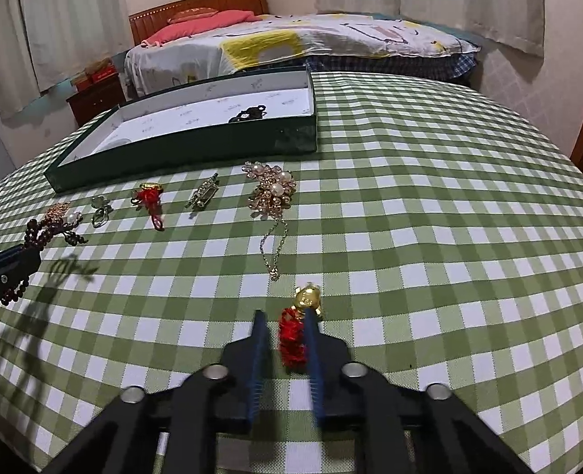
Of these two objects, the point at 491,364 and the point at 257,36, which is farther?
the point at 257,36

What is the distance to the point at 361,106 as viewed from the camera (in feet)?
1.016

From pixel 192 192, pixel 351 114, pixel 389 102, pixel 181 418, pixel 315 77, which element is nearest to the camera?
pixel 181 418

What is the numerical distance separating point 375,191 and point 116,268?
0.191 meters

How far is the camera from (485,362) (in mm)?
99

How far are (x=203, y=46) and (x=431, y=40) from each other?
3.370 ft

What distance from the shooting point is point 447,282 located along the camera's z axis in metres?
0.134

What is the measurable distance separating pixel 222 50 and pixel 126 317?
0.611m

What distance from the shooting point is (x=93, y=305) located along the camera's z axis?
142 mm

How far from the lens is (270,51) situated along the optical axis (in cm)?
57.5

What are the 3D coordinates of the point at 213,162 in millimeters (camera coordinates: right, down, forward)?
(-70, -68, 240)

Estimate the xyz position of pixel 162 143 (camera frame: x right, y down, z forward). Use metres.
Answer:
(-0.116, -0.086, 0.221)

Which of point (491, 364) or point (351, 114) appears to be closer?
point (491, 364)

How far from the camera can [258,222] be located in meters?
0.179

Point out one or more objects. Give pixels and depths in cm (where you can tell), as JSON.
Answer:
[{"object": "round table", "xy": [463, 218], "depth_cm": 16.6}, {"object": "gold pearl necklace", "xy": [273, 191]}]

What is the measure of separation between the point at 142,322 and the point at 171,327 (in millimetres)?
21

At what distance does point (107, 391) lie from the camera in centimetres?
10.4

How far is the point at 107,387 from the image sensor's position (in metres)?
0.106
